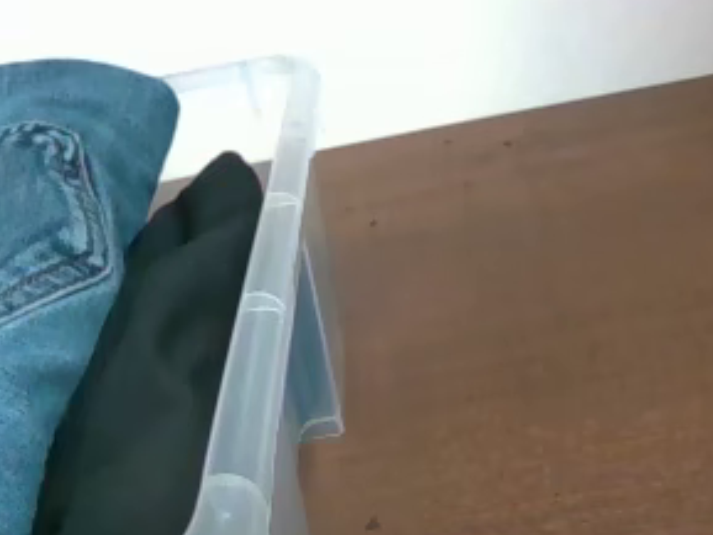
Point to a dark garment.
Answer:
(151, 388)
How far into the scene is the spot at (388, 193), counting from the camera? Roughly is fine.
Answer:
about 526 mm
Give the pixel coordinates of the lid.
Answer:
This photo doesn't show any lid.
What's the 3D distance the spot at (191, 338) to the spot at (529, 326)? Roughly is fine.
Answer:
about 197 mm
